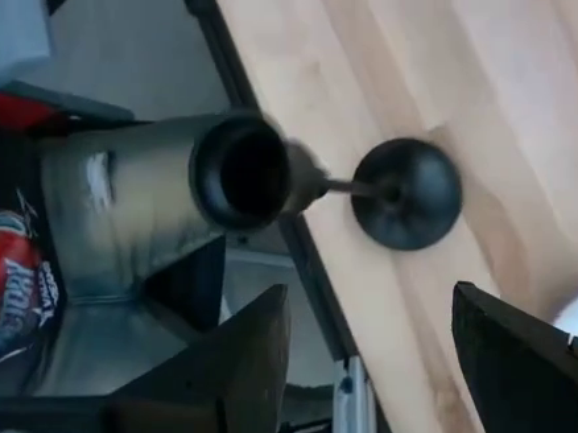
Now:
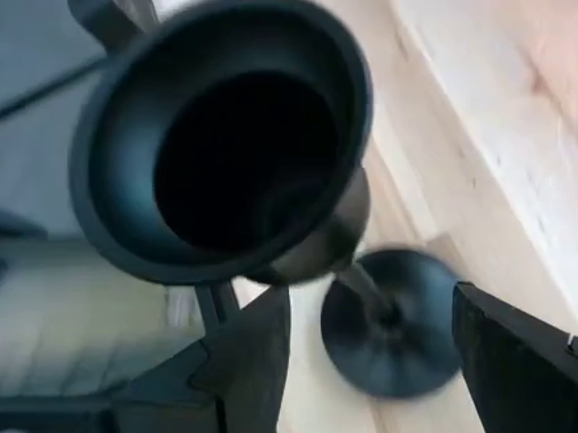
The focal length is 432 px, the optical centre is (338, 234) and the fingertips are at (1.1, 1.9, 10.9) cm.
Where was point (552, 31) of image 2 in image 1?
out of view
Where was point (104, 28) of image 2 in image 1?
out of view
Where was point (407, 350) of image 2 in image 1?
[412, 218]
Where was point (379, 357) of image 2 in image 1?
[393, 224]
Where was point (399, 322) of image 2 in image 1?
[401, 199]
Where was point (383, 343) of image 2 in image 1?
[394, 215]
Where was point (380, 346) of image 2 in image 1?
[393, 217]
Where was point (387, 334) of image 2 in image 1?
[395, 208]
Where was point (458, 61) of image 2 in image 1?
out of view
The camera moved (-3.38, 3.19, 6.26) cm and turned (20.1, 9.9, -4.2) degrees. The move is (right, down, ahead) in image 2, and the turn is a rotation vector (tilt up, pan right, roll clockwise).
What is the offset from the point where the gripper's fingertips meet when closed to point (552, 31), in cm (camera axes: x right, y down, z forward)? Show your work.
Same point in image 1: out of view, so can't triangulate
Depth by eye: about 22.3 cm
Right of the camera: about 11.2 cm
Down from the camera: about -10.6 cm
Offset = (right, down, depth) - fingertips = (11.2, -10.6, 22.3) - (1.1, 1.9, 10.9) = (10.1, -12.5, 11.4) cm
Between the fingers? no
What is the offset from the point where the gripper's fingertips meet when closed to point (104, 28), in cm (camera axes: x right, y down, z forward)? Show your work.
Same point in image 1: out of view, so can't triangulate
Depth by eye: about 24.3 cm
Right of the camera: about -13.4 cm
Down from the camera: about -11.7 cm
Offset = (right, down, depth) - fingertips = (-13.4, -11.7, 24.3) - (1.1, 1.9, 10.9) = (-14.5, -13.6, 13.4) cm
Between the fingers? no
